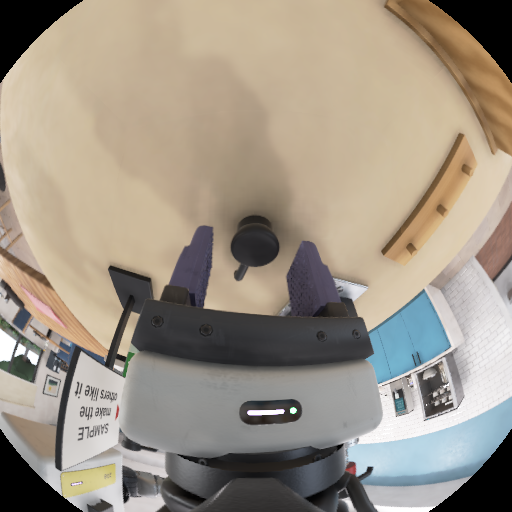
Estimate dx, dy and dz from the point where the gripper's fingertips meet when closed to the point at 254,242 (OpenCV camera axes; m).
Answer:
(0.000, -0.008, -0.004)

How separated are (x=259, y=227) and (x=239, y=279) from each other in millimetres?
57

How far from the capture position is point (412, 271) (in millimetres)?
195

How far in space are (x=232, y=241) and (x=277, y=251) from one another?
33mm

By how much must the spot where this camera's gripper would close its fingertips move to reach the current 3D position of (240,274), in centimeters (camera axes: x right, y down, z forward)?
(-1.2, 1.7, 2.5)

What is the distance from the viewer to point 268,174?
0.119 m

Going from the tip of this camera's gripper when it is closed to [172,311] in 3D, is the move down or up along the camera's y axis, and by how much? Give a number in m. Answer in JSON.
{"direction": "down", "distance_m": 0.021}

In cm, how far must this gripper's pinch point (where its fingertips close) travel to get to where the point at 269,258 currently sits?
1.3

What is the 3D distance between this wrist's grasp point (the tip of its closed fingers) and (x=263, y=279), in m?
0.069

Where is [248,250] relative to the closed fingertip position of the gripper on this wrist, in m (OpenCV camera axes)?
(-0.004, -0.003, 0.001)

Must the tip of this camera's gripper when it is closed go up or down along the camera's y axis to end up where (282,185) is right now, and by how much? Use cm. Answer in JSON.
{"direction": "up", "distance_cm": 4.9}

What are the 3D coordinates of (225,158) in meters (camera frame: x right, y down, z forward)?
(-0.020, -0.065, 0.111)

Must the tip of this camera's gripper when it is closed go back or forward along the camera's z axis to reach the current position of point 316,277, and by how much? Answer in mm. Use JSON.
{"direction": "back", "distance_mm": 33}

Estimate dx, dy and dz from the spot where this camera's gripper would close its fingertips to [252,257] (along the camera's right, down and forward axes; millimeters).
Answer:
(-1, 2, 5)

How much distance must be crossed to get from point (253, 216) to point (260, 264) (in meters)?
0.037

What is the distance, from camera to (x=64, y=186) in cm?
10.4

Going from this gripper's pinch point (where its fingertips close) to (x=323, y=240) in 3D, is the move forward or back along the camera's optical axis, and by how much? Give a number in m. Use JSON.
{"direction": "forward", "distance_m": 0.028}

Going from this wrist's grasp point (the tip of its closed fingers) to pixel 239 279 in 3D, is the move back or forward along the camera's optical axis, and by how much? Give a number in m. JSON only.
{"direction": "forward", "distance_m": 0.030}

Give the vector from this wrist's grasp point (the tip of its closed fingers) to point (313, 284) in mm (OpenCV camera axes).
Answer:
(33, 17, -35)

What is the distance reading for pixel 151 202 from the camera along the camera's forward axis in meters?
0.130
